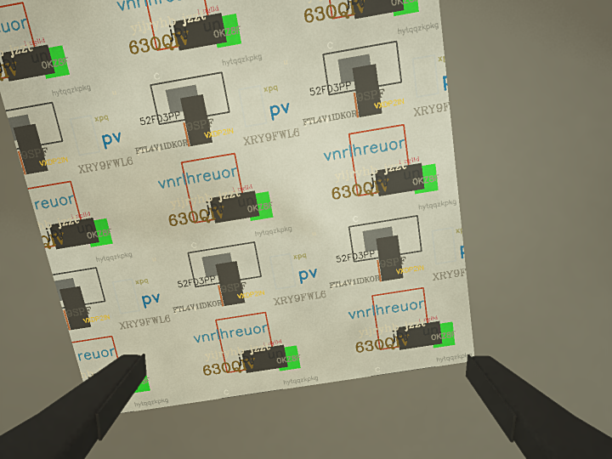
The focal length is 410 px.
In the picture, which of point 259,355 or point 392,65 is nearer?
point 392,65

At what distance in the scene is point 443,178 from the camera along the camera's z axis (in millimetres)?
202

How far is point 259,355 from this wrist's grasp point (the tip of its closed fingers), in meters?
0.104

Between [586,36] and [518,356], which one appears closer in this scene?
[586,36]

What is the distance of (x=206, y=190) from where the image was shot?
0.669 feet

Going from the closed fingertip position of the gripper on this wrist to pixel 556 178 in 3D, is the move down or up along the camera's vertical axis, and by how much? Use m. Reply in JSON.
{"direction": "up", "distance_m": 0.065}

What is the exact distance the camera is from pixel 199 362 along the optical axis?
220mm

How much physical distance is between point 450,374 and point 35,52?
26.1cm

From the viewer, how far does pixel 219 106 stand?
0.197 meters

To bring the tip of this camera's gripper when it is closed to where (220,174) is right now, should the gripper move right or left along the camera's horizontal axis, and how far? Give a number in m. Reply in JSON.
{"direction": "left", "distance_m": 0.042}

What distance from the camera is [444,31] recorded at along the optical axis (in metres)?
0.190

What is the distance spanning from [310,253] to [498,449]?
153 millimetres

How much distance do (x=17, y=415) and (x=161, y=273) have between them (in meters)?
0.118

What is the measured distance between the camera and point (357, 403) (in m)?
0.224

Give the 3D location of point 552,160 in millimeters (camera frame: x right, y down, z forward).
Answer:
(120, -34, 200)

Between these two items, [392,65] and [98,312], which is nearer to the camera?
[392,65]

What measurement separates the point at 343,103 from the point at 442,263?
0.094m

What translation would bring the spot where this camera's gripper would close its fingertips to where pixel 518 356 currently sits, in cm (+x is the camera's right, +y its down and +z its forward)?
(11.3, 2.7, 9.6)

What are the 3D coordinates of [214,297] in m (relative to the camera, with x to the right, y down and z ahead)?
(-0.047, 0.036, 0.214)

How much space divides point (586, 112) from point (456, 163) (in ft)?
0.214

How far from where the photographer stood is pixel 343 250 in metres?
0.209

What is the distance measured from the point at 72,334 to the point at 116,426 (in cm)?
5.7

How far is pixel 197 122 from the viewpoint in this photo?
198 millimetres

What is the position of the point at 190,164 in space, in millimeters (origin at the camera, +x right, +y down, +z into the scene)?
(-56, -32, 202)

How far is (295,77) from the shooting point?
0.194 meters
